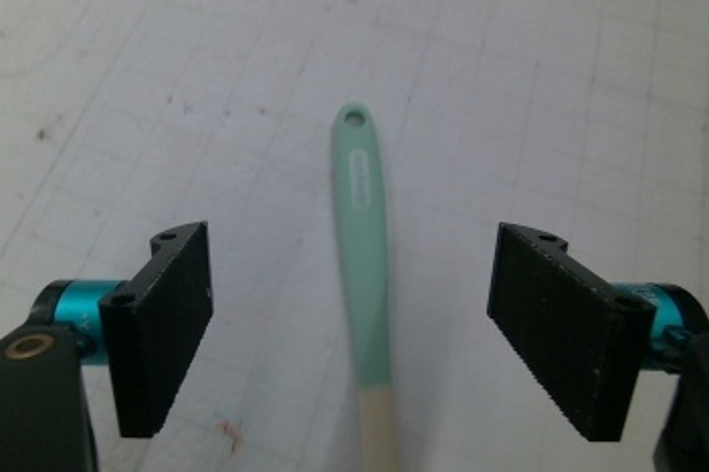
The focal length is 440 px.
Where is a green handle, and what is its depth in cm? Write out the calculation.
Location: (358, 178)
Endpoints: (351, 105), (375, 384)
Size in the image = sqrt((375 - 351)^2 + (384 - 105)^2) = 280 px
True size ≈ 10.5 cm
Distance = focal length * true size / size in the image = 440 * 10.5 / 280 = 16.5 cm
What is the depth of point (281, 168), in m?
0.172
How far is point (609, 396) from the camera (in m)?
0.069
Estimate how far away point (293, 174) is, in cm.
17.1
